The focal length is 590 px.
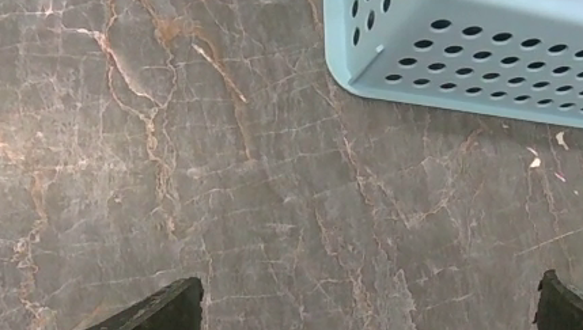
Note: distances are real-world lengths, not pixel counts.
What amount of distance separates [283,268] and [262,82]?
8.6 centimetres

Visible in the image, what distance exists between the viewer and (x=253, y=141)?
0.270 meters

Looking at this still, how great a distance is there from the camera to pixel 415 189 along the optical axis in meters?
0.285

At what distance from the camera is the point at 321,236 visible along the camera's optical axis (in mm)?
265

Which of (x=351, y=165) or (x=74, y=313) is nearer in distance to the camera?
(x=74, y=313)

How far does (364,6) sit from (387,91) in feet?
0.138

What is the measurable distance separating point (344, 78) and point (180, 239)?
0.109m

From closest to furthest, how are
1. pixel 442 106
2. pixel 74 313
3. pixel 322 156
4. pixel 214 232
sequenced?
pixel 74 313 → pixel 214 232 → pixel 322 156 → pixel 442 106

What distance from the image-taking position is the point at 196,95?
269 millimetres

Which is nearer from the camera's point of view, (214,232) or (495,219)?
(214,232)

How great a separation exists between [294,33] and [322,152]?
60 mm

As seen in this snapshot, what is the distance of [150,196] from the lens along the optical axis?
0.824 ft

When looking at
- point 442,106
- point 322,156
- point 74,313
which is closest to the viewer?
point 74,313

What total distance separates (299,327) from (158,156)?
0.094 metres

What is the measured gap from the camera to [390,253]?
0.891ft

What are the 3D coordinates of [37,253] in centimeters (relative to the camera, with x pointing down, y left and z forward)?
(3.4, 9.5, 23.4)

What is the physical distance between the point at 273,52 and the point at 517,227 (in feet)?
0.498

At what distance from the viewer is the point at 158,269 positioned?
0.799 ft

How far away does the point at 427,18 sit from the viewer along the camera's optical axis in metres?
0.231

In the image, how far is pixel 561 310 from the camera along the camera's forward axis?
0.390ft

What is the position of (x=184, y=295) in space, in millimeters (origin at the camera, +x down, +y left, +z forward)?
(30, 24, 137)

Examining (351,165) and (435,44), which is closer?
(435,44)

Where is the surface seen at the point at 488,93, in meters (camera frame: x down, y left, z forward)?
(-0.036, -0.099, 0.288)
